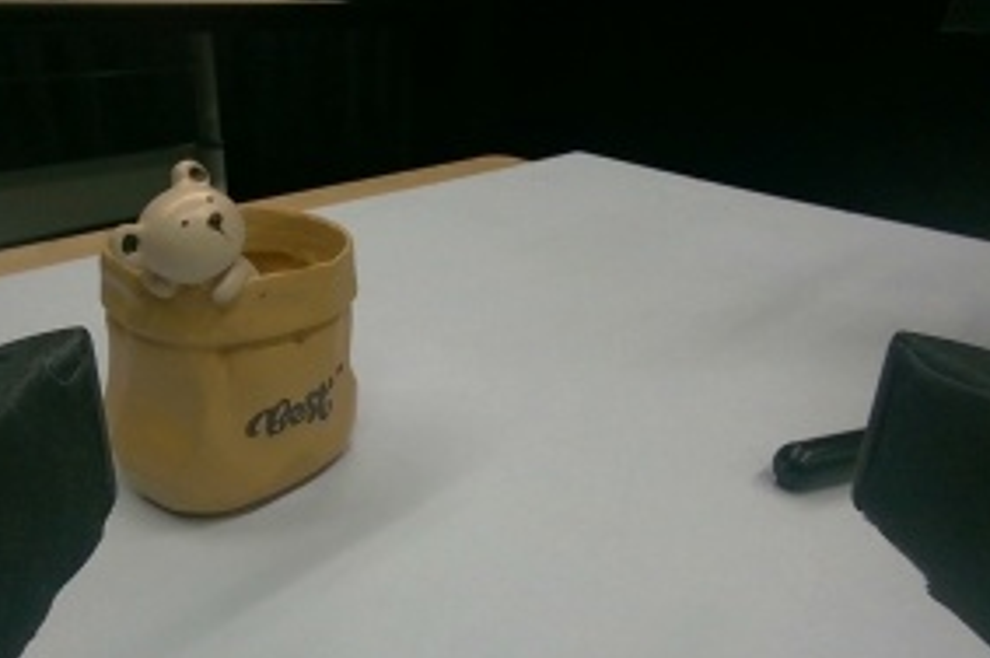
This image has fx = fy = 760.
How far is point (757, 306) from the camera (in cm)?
41.1
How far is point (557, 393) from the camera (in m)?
0.31
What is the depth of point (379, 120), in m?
2.36
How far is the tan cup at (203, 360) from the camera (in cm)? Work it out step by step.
Physical size ≈ 7.1 cm
Edge pixels: (110, 360), (348, 360)
Size in the image = 348 − 110 = 238 px
Depth = focal length × physical size / size in the image = 760 × 7.1 / 238 = 22.7 cm
